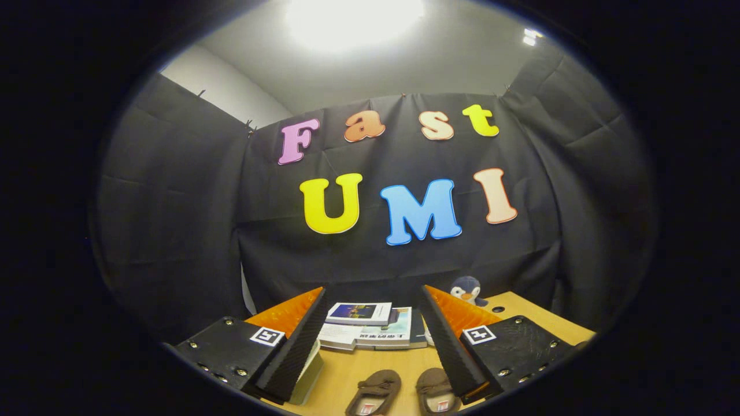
Give me the depth of point (254, 203). -> About 38.1 in
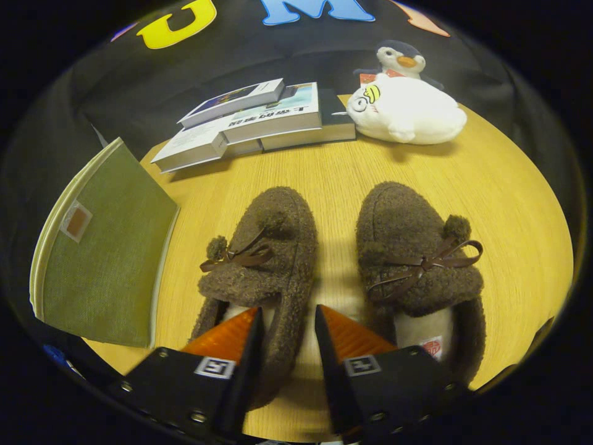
Give me the depth of the white plush toy located at (407, 114). -> About 8.3 in
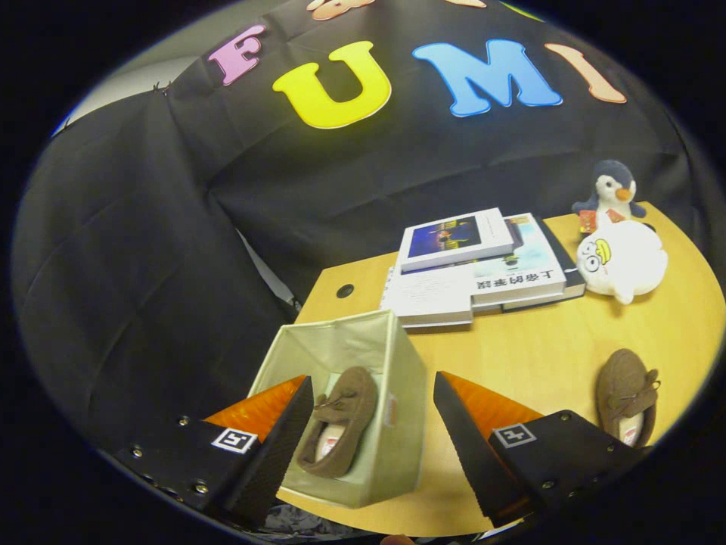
Give me the depth of point (180, 320). -> About 25.2 in
